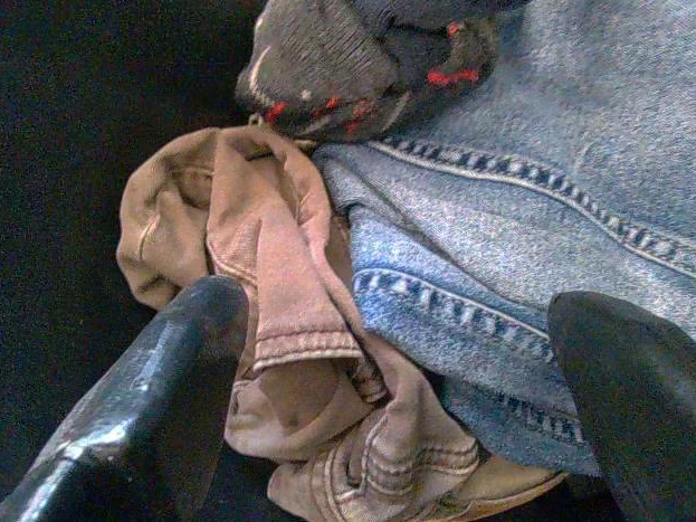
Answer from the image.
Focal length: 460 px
Comparing the crumpled tan garment located at (285, 361) with pixel (110, 383), the object at greater depth is the crumpled tan garment located at (285, 361).
The distance between the lens and the dark sock located at (353, 57) is 0.143m.
From the lens, pixel (104, 247) is about 0.158m away.
From the crumpled tan garment located at (285, 361) to the dark sock located at (353, 57) it is 0.096m.
From the lens, pixel (117, 400) is about 0.061m away.
From where the picture was taken, pixel (56, 206) is about 0.150m away.
